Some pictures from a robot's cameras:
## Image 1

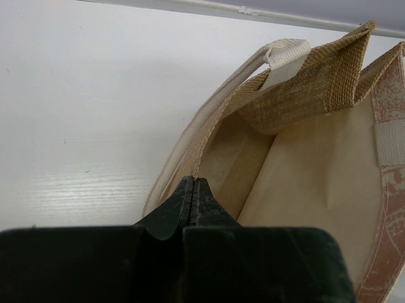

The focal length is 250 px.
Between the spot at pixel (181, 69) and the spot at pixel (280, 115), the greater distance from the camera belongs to the spot at pixel (181, 69).
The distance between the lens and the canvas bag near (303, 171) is 31.0cm.
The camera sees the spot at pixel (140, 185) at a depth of 37.7cm.
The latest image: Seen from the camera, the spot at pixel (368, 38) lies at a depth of 19.2cm.
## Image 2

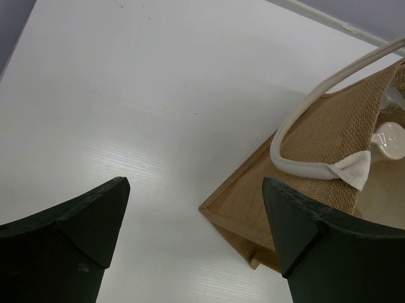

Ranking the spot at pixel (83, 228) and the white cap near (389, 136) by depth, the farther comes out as the white cap near (389, 136).
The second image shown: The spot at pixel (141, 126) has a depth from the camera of 41.8cm.
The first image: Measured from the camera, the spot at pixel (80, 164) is 36.2cm away.
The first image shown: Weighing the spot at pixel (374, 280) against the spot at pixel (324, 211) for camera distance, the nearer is the spot at pixel (374, 280).
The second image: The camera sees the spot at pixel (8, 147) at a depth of 36.9cm.
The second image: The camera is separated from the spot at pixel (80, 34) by 41.9cm.
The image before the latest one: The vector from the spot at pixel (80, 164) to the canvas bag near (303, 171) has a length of 31.1cm.
